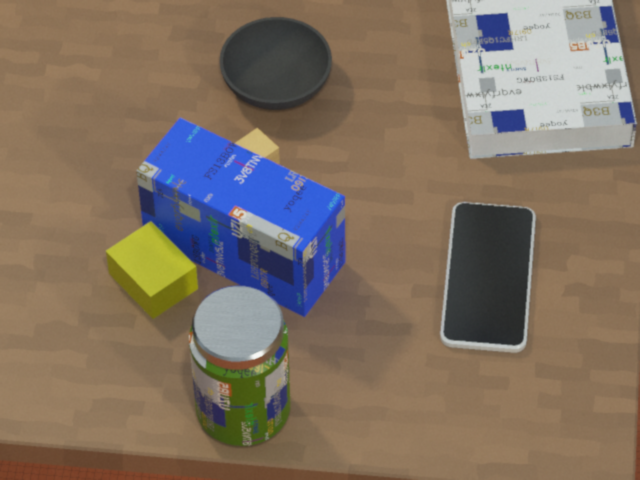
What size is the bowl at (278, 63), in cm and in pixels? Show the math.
True size ≈ 9.5 cm
Opposite edges: (220, 63), (331, 63)
Size in the image = 331 − 220 = 111 px
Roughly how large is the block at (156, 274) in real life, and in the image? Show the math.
True size ≈ 6.7 cm
Opposite edges: (123, 240), (180, 299)
Size in the image = √((180 − 123)² + (299 − 240)²) = 82 px
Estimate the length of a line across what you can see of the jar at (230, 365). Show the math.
True size ≈ 7.3 cm
Opposite edges: (192, 368), (288, 362)
Size in the image = √((288 − 192)² + (368 − 362)²) = 96 px
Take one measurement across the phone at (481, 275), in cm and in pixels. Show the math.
True size ≈ 6.8 cm
Opposite edges: (446, 273), (530, 280)
Size in the image = √((530 − 446)² + (280 − 273)²) = 84 px
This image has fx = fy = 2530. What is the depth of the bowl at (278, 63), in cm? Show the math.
Depth = focal length × true size ÷ size in the image = 2530 × 9.5 ÷ 111 = 216.5 cm
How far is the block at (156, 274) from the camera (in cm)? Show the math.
Depth = focal length × true size ÷ size in the image = 2530 × 6.7 ÷ 82 = 206.7 cm
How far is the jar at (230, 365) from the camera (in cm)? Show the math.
Depth = focal length × true size ÷ size in the image = 2530 × 7.3 ÷ 96 = 192.4 cm
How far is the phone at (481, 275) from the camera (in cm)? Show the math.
Depth = focal length × true size ÷ size in the image = 2530 × 6.8 ÷ 84 = 204.8 cm
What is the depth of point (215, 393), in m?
1.900
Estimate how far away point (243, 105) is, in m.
2.160
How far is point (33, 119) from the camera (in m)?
2.154
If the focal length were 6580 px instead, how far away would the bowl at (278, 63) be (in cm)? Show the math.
Depth = focal length × true size ÷ size in the image = 6580 × 9.5 ÷ 111 = 563.2 cm
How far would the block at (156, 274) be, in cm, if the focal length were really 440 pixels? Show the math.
Depth = focal length × true size ÷ size in the image = 440 × 6.7 ÷ 82 = 36.0 cm
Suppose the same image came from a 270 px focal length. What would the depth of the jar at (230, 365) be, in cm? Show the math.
Depth = focal length × true size ÷ size in the image = 270 × 7.3 ÷ 96 = 20.5 cm
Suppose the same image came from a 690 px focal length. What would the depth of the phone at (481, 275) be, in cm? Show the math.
Depth = focal length × true size ÷ size in the image = 690 × 6.8 ÷ 84 = 55.9 cm
